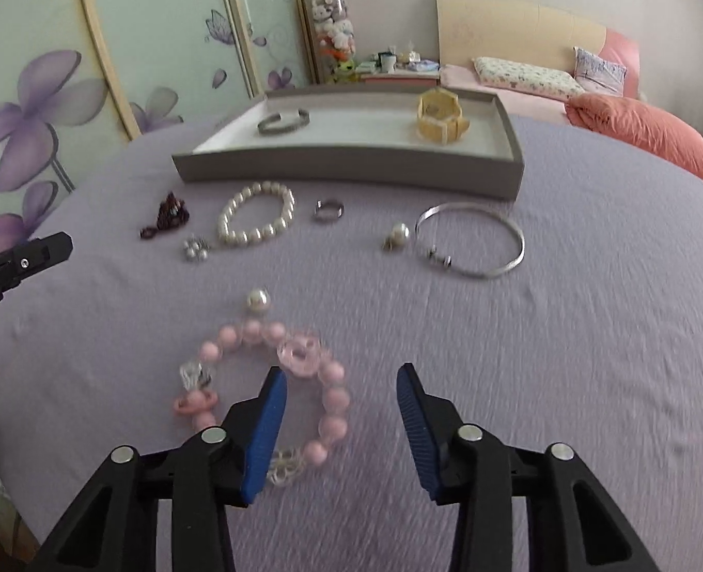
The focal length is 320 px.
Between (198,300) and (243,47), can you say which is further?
(243,47)

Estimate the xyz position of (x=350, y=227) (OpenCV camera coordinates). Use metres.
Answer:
(0.000, -0.040, 0.213)

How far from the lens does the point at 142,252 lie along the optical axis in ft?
0.747

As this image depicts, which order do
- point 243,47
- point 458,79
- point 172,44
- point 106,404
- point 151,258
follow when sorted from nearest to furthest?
1. point 106,404
2. point 151,258
3. point 172,44
4. point 243,47
5. point 458,79

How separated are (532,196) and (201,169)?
302 mm

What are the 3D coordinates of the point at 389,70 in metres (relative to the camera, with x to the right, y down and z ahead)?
(0.240, -1.306, 1.603)

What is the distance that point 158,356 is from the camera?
0.159 meters

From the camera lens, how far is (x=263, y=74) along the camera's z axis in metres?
1.359

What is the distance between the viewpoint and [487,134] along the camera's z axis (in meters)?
0.295

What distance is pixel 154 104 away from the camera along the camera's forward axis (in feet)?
2.638

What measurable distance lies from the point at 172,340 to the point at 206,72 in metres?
1.337

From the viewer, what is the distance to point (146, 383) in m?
0.148

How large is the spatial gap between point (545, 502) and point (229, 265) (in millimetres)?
208

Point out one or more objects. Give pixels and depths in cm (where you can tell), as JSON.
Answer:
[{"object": "pearl bracelet", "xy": [256, 213]}, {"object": "grey tray", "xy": [348, 167], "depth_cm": 23.5}, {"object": "silver cuff", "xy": [284, 121], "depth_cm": 36.8}, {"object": "small ring", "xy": [329, 211]}, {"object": "lilac cloth", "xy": [576, 371], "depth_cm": 12.7}, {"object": "yellow watch", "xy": [441, 113], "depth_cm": 31.4}]

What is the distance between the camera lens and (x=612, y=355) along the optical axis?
5.03 inches

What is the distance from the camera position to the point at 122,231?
10.21 inches

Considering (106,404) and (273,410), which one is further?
(106,404)

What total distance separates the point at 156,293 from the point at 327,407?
150 mm
